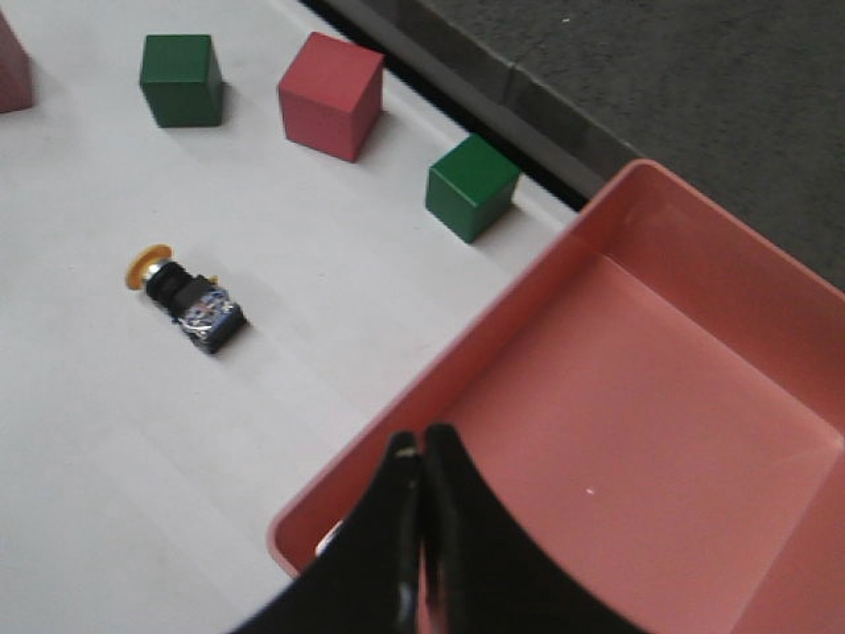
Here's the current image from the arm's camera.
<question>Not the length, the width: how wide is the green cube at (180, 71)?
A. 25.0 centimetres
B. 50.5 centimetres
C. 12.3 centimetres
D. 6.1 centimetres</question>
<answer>D.</answer>
